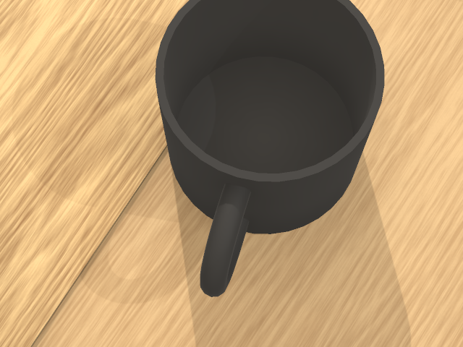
Question: How far into the scene is the mug located at (265, 113), counting from the camera?
Answer: 42.6 centimeters

Question: How far into the scene is pixel (141, 27), counting from the camera?
Answer: 44.3 centimeters

Question: How far into the scene is pixel (207, 89), counting from the camera?
Answer: 43.0 centimeters

Question: How far into the scene is pixel (373, 34), counting from the camera?
Answer: 35.9 centimeters

